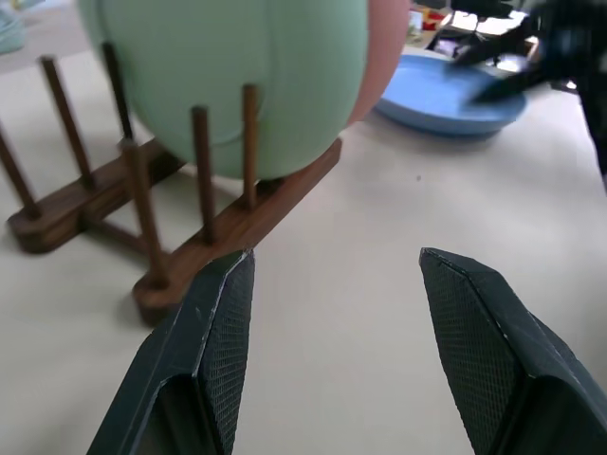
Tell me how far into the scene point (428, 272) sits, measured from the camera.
roughly 10.1 cm
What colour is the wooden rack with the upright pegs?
Brown
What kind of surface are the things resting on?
A plain, whitish tabletop
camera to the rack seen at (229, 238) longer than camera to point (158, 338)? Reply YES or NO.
YES
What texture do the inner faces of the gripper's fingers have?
Fine ridges or crosshatching
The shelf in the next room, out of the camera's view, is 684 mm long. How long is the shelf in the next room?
The shelf in the next room is 684 mm long.
